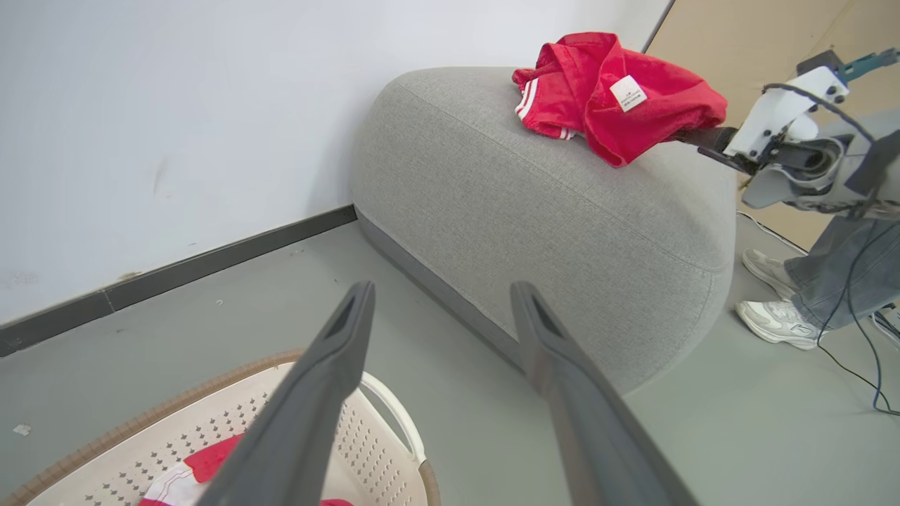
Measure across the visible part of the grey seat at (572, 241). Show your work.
Physical size ≈ 53.7 cm
Opposite edges: (358, 148), (721, 307)
Apparent size = sqrt((721 - 358)^2 + (307 - 148)^2) = 396 px
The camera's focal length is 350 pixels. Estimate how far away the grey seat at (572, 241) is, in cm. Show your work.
Distance = focal length * physical size / apparent size = 350 * 53.7 / 396 = 47.5 cm
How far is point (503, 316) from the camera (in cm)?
50.4
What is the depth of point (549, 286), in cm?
43.4
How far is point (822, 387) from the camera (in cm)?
82.7
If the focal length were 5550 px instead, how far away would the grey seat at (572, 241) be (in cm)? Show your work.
Distance = focal length * physical size / apparent size = 5550 * 53.7 / 396 = 752.6 cm
